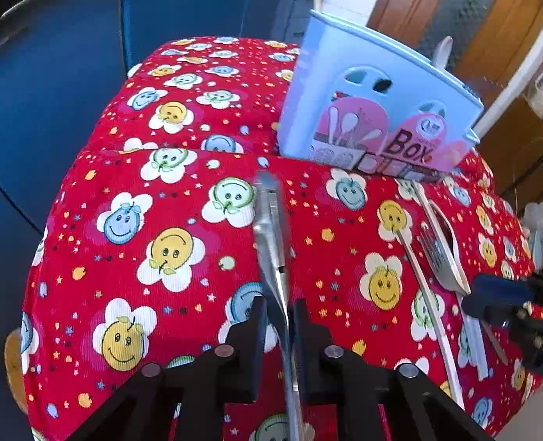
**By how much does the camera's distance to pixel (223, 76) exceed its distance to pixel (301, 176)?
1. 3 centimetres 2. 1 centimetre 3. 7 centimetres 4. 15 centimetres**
3.

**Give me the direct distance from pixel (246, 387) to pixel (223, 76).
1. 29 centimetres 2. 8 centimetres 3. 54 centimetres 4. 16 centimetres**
1.

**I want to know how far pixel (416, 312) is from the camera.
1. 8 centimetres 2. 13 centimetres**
2.

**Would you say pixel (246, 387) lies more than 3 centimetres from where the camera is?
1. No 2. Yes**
2.

